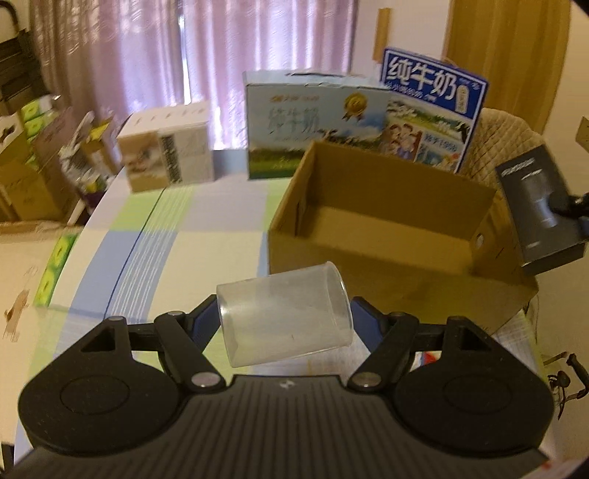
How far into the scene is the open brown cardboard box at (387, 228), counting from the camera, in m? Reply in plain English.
It's roughly 0.465 m from the lens.
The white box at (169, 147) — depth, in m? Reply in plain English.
Roughly 0.459 m.
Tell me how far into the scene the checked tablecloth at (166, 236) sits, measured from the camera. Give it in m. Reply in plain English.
Roughly 0.433 m from the viewpoint.
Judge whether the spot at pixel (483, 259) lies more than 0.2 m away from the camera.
Yes.
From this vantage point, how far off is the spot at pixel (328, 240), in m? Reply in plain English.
It's about 0.443 m away.
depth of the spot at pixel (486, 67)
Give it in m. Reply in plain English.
I'd estimate 0.462 m.
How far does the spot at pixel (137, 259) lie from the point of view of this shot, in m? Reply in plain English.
The spot at pixel (137, 259) sits about 0.393 m away.
